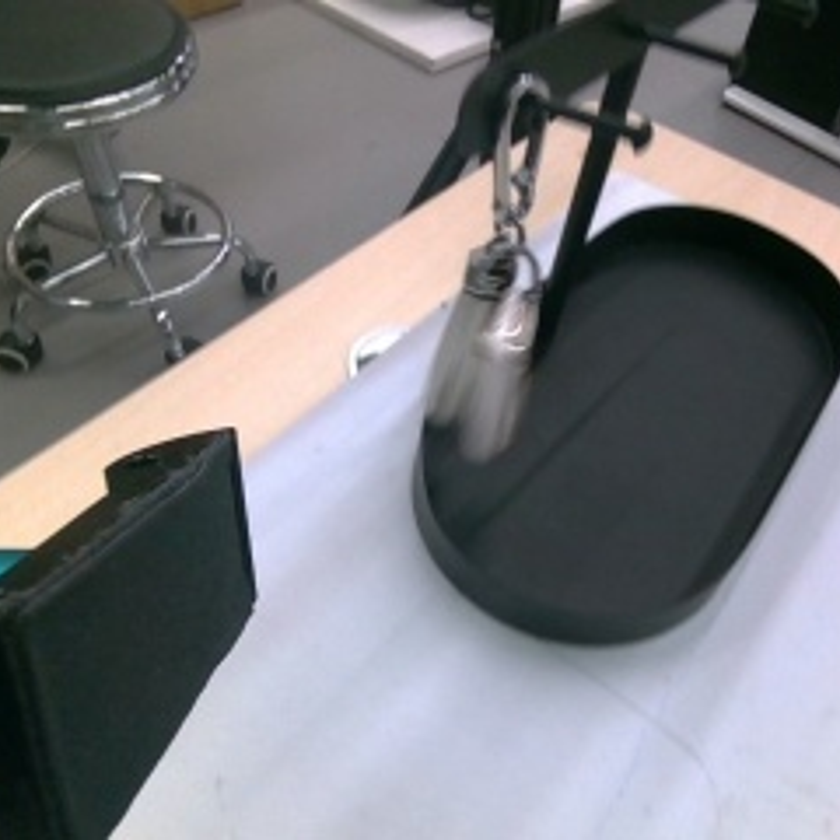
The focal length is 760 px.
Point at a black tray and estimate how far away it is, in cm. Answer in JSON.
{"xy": [582, 533], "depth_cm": 33.2}
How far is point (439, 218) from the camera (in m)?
0.49
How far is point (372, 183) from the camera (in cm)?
158.7
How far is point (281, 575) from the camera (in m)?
0.30
